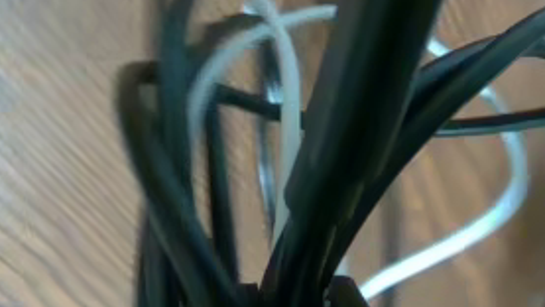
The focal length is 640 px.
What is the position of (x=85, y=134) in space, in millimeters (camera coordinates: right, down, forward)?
(-85, -9, 291)

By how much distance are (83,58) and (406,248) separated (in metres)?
0.232

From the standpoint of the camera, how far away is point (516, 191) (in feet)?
1.396

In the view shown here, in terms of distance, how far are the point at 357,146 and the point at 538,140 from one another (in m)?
0.370

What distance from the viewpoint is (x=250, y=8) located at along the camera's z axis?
0.976 feet

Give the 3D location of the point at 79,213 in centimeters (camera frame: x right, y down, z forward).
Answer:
(-9.1, 2.8, 30.5)

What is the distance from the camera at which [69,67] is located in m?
0.275

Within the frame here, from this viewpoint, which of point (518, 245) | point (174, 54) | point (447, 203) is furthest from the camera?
point (518, 245)

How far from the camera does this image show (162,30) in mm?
284

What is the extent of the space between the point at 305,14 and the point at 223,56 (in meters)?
0.051

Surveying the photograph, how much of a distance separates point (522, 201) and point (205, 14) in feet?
0.864

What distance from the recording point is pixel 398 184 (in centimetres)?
38.0

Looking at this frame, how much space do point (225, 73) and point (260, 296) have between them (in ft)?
0.675

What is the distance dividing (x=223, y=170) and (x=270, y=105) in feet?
0.124

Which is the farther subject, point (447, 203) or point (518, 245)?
point (518, 245)

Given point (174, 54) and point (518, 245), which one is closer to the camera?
point (174, 54)

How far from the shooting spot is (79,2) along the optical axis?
26.6 centimetres

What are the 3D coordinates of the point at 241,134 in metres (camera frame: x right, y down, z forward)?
(-0.015, -0.009, 0.305)

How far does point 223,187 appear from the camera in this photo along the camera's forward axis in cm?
29.2

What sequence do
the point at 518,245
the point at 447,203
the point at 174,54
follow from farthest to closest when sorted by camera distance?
the point at 518,245
the point at 447,203
the point at 174,54

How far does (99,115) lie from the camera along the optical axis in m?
0.290

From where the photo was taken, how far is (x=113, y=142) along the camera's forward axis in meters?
0.298
